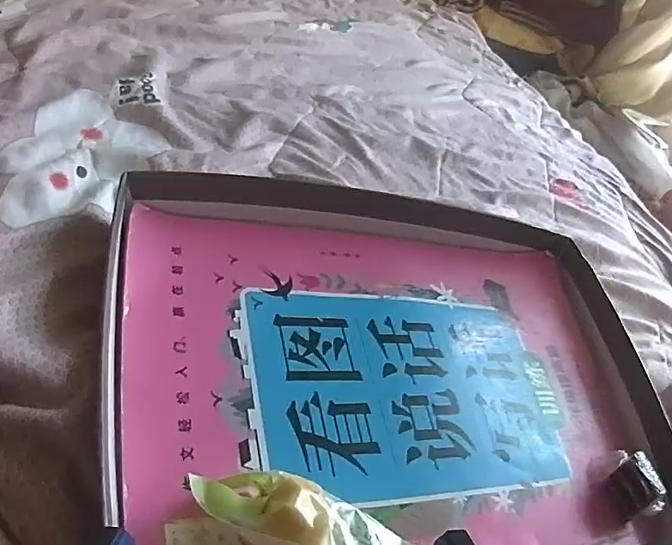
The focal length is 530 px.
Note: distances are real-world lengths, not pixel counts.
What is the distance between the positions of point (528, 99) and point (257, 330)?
68.2cm

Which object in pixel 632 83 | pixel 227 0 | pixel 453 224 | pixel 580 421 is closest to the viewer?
pixel 580 421

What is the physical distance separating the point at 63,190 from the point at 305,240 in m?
0.139

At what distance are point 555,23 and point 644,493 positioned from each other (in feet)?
6.049

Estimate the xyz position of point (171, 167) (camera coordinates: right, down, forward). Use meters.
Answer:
(-0.100, -0.068, 0.317)

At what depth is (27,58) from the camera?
1.211 feet

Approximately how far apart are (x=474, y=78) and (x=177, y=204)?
58.2 centimetres

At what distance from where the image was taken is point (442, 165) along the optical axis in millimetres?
455

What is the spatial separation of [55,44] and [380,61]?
0.375m

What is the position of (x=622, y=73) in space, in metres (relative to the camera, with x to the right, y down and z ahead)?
(0.942, -0.714, 1.501)

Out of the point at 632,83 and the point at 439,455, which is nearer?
the point at 439,455

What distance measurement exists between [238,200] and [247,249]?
0.029 metres

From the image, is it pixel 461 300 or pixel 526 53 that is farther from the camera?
pixel 526 53

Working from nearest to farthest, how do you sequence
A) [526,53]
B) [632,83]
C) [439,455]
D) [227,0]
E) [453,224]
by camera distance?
[439,455] → [453,224] → [227,0] → [632,83] → [526,53]

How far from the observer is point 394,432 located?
0.764 ft

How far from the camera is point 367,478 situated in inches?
8.33

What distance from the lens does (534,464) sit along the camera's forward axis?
0.248 meters

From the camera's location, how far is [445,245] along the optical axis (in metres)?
0.344

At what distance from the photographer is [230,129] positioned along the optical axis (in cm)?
37.8

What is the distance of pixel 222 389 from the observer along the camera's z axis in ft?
0.721

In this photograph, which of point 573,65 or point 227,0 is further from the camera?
point 573,65

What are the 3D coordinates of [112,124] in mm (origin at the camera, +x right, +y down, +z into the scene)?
(-148, -108, 332)

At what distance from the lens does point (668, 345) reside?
1.221ft
